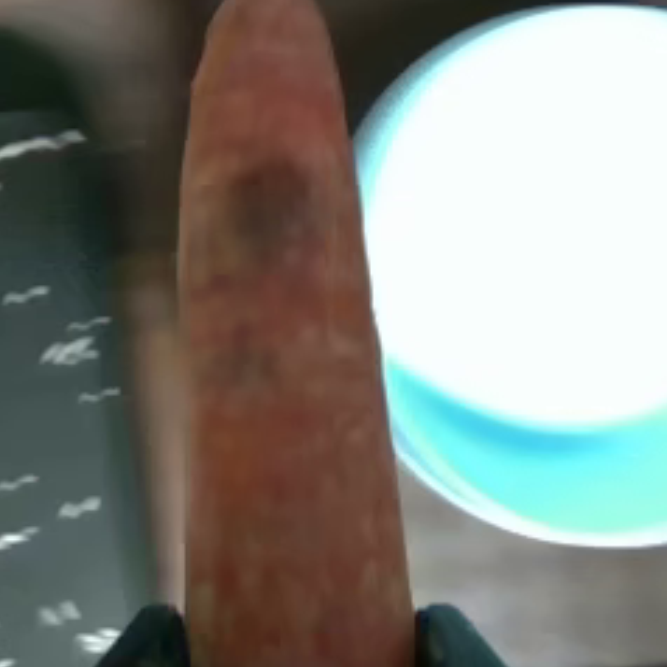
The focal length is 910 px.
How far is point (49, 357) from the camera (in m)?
0.237
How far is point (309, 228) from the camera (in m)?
0.090
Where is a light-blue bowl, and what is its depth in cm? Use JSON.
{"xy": [657, 475], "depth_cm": 22.2}
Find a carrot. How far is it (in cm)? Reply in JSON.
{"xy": [301, 634], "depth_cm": 7.8}
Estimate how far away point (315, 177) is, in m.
0.093
